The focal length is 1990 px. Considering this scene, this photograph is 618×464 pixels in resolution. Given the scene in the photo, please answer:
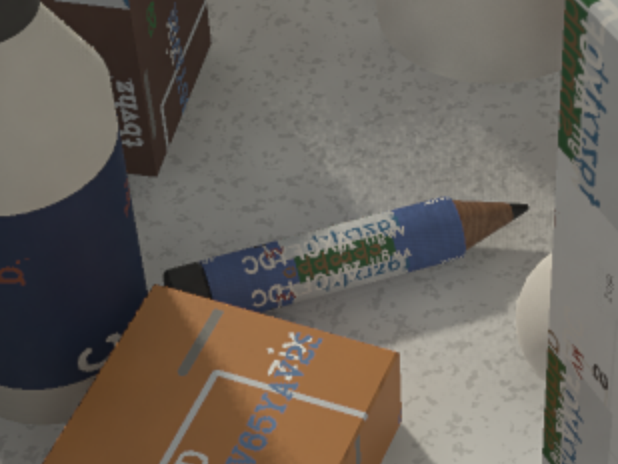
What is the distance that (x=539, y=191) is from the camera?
0.588 metres

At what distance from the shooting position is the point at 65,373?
523 millimetres

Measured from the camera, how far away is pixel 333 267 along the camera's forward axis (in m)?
0.551

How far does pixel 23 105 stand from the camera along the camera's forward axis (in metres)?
0.466

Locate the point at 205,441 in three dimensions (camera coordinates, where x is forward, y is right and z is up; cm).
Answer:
(49.3, -2.6, -5.2)

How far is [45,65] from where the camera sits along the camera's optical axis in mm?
469

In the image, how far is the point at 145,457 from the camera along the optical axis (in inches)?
19.30

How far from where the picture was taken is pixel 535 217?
580mm

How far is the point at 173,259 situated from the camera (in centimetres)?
57.7

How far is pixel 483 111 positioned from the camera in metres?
0.613
